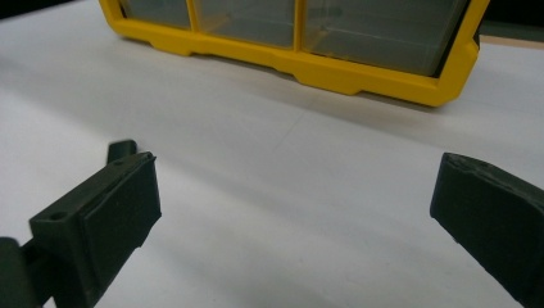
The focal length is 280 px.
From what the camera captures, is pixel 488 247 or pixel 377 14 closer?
pixel 488 247

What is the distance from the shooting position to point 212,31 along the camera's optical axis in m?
0.291

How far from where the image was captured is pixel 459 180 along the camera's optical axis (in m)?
0.077

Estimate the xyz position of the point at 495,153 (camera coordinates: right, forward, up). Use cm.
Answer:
(15.3, 18.9, 0.0)

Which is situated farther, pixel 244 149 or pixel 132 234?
pixel 244 149

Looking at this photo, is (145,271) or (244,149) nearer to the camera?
(145,271)

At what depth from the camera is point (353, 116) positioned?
0.736ft

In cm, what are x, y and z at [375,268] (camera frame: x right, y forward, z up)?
(4.9, 13.2, -5.5)

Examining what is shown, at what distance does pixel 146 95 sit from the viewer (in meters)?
0.254

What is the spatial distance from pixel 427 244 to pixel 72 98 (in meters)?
0.300

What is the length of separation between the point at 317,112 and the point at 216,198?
11.3 cm

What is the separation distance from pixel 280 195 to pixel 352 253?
0.051 metres

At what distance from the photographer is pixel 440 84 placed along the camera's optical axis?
0.204 m

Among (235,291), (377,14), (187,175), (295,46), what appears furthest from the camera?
(295,46)

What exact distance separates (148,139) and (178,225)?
0.085 metres

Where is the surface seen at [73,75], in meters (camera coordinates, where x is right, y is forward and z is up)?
(-0.204, 0.286, 0.081)

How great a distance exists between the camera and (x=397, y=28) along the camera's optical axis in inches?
8.17

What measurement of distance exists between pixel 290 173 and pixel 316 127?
5.3 cm

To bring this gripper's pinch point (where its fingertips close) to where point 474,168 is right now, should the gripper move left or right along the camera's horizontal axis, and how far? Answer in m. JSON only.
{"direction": "right", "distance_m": 0.047}

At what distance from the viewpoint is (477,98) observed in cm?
24.0

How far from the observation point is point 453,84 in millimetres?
200

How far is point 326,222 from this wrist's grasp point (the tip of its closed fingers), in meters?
0.054

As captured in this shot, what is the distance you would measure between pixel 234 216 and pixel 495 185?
0.120 metres

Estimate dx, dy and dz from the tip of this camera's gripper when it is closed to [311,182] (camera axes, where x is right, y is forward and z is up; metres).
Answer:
(0.016, 0.061, -0.011)

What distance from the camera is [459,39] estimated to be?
7.22 inches

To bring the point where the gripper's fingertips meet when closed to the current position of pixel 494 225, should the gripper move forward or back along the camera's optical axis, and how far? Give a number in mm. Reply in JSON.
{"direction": "back", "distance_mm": 43}

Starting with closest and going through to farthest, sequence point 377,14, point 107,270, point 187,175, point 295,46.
point 107,270 → point 187,175 → point 377,14 → point 295,46
